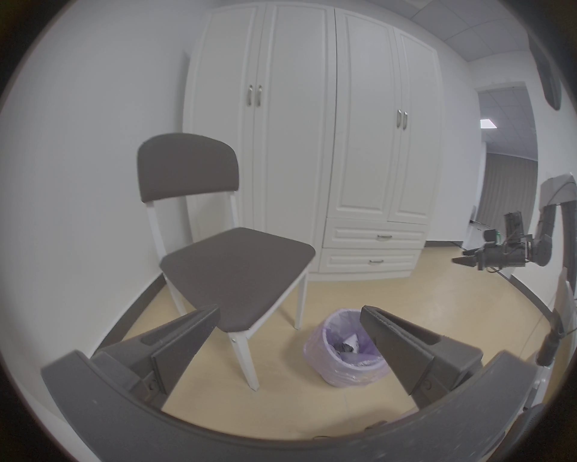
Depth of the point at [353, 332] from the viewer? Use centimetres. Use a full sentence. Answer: Looking through the camera, the point at [353, 332] is about 49.4 centimetres away.
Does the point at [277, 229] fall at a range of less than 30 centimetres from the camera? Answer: Nope
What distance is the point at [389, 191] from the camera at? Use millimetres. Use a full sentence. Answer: Relative to the camera, the point at [389, 191] sits at a depth of 791 millimetres.
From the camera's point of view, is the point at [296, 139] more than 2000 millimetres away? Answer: Nope
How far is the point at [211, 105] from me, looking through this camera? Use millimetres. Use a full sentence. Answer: From the lens, the point at [211, 105] is about 604 millimetres away.
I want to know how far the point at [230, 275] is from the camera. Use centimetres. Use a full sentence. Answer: From the viewpoint of this photo, the point at [230, 275] is 35.2 centimetres away.
